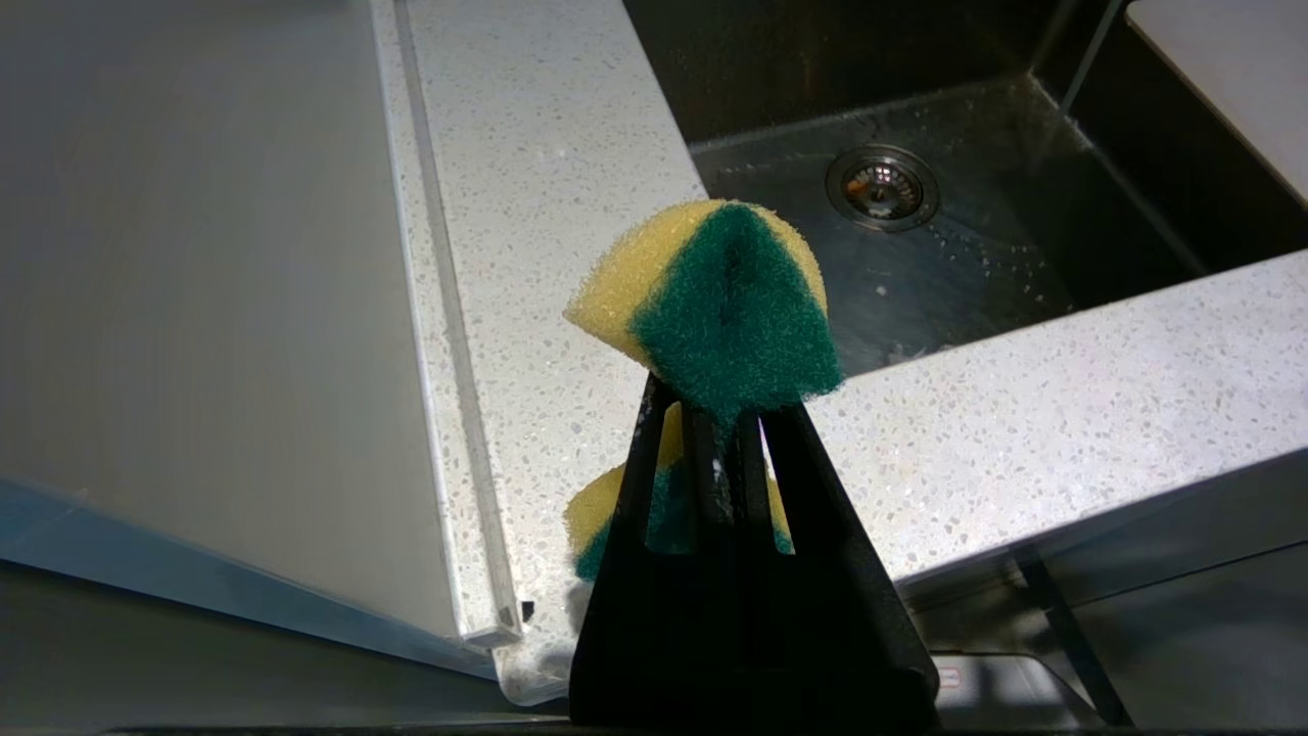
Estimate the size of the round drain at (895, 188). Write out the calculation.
Actual size ≈ 11.7 cm
Opposite edges: (827, 188), (937, 188)
Size in the image = 937 - 827 = 110 px
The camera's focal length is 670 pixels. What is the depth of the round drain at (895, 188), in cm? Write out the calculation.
Depth = focal length * actual size / size in the image = 670 * 11.7 / 110 = 71.3 cm
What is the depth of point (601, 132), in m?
0.44
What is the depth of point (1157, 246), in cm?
65.1
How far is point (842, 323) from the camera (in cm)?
61.7
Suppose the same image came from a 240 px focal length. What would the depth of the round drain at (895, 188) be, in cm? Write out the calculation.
Depth = focal length * actual size / size in the image = 240 * 11.7 / 110 = 25.5 cm
